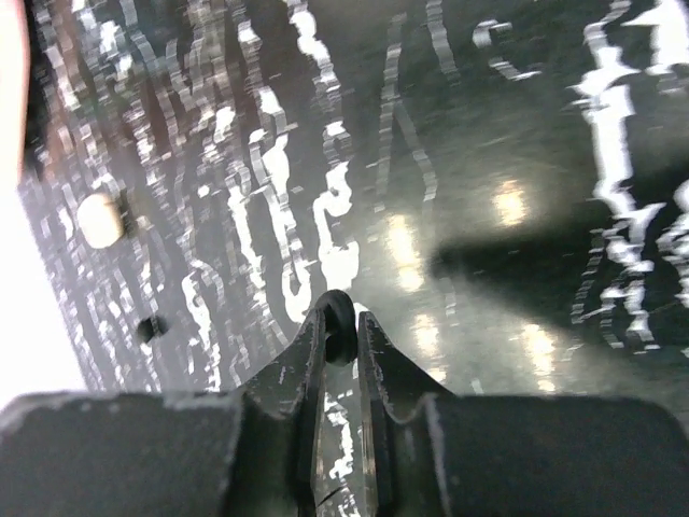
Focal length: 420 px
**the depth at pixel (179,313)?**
13.7 inches.

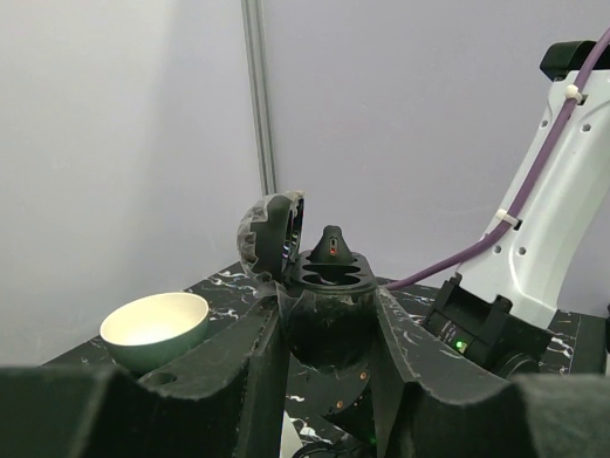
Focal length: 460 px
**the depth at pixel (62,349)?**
29.9 inches.

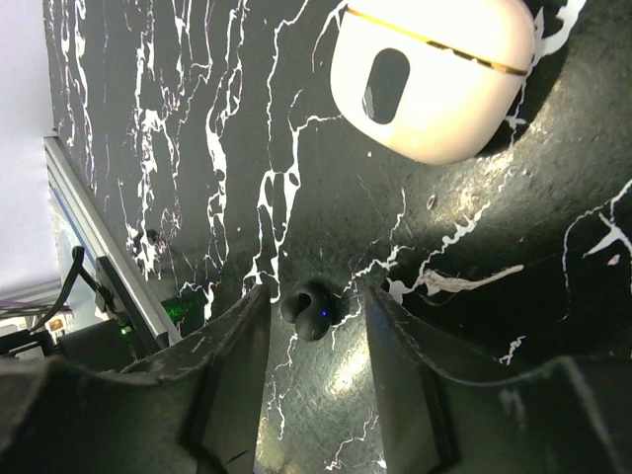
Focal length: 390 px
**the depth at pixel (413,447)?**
2.8 inches.

